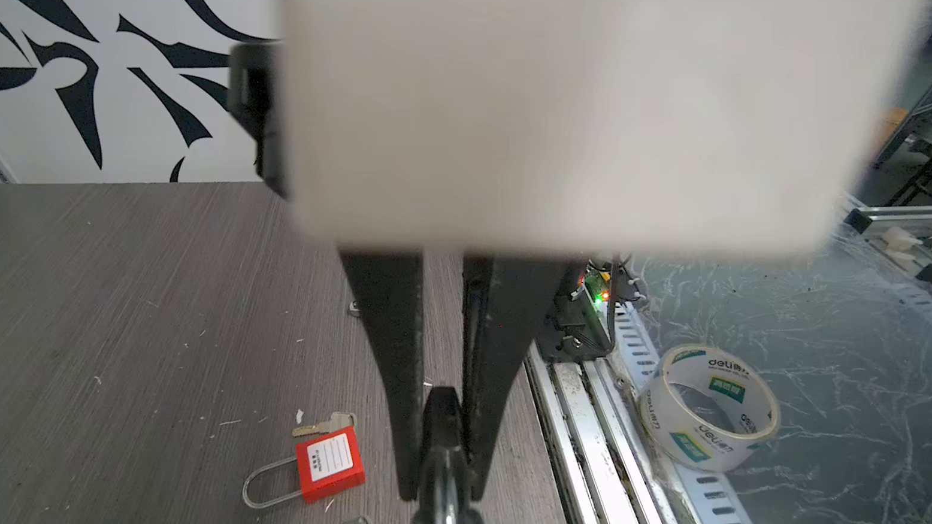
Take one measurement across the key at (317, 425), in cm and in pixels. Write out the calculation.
True size ≈ 5.3 cm
Opposite edges: (292, 432), (355, 416)
Apparent size = √((355 − 292)² + (432 − 416)²) = 65 px
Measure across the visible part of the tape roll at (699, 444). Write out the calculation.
True size ≈ 9.8 cm
Opposite edges: (669, 455), (744, 363)
Apparent size = √((744 − 669)² + (455 − 363)²) = 119 px
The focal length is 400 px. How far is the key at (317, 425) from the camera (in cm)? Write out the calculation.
Distance = focal length × true size / apparent size = 400 × 5.3 / 65 = 32.6 cm
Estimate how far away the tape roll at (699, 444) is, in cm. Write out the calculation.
Distance = focal length × true size / apparent size = 400 × 9.8 / 119 = 32.9 cm
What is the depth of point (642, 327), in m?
0.43
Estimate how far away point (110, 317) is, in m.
0.41
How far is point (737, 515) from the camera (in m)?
0.30
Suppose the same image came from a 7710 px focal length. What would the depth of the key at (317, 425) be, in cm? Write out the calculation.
Distance = focal length × true size / apparent size = 7710 × 5.3 / 65 = 628.7 cm
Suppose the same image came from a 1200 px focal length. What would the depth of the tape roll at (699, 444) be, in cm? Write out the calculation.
Distance = focal length × true size / apparent size = 1200 × 9.8 / 119 = 98.8 cm
